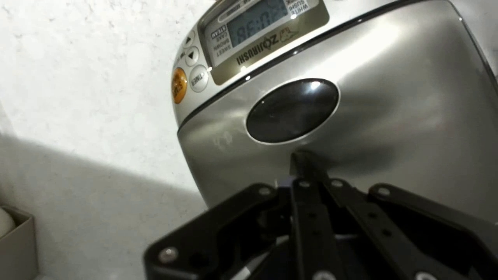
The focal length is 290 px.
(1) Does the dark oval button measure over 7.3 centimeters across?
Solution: no
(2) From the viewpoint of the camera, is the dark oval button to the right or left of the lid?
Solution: left
